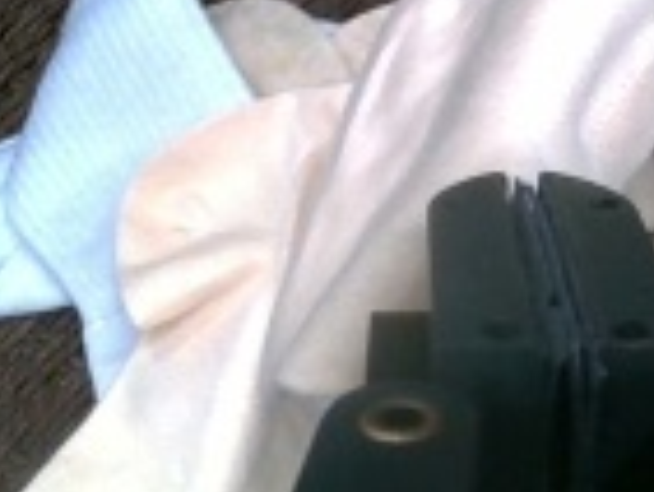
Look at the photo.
0.21m — is the spot at pixel column 633, row 262 closer than that to the camera? Return a boolean. True
Estimate the true distance between the spot at pixel column 633, row 262 and the spot at pixel column 2, row 146. Going straight from the spot at pixel column 633, row 262 to the spot at pixel column 2, row 146 covers 0.224m.
Depth estimate for the spot at pixel column 20, row 6, please. The spot at pixel column 20, row 6 appears at a camera distance of 0.294m.
